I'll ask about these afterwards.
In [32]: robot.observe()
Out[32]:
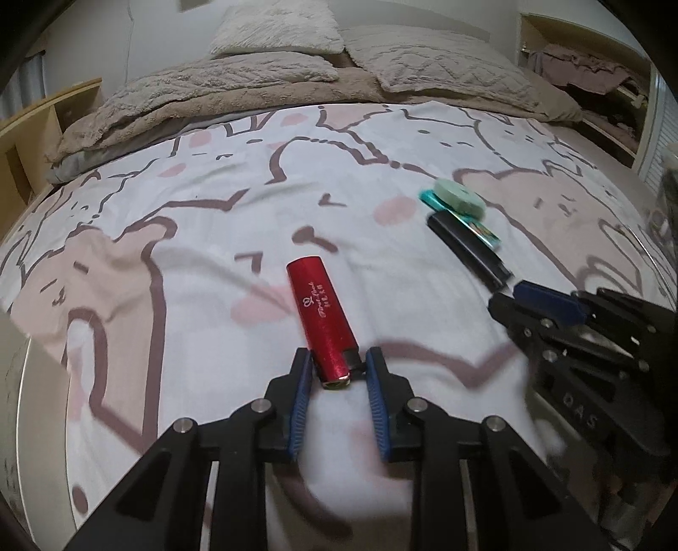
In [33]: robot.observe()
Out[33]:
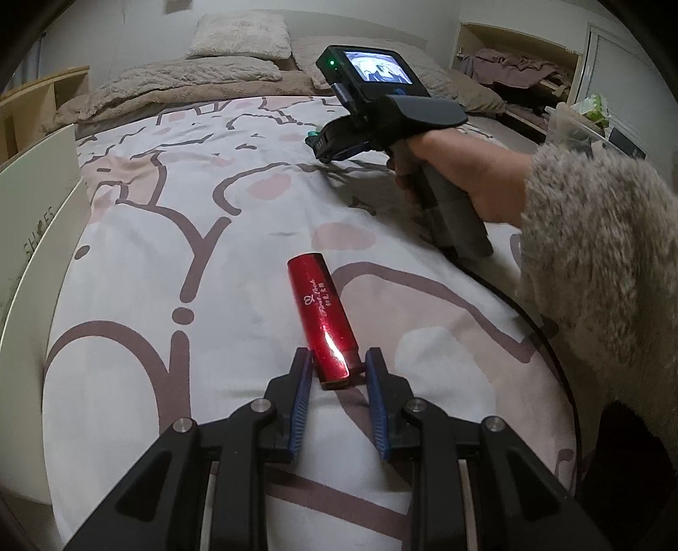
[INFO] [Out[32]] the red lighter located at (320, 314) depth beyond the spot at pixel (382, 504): 52 mm
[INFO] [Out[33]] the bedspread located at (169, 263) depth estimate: 151 mm
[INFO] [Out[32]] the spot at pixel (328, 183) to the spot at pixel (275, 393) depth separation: 137 mm
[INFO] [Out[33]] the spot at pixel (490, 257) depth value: 191 mm
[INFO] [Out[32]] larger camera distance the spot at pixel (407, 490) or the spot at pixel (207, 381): The spot at pixel (207, 381)
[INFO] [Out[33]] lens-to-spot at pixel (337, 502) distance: 75 mm
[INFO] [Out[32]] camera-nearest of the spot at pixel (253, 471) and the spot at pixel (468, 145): The spot at pixel (253, 471)
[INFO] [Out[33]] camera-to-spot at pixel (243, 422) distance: 68 mm
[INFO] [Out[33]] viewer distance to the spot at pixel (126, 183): 226 mm
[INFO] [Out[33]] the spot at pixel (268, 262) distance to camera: 159 mm
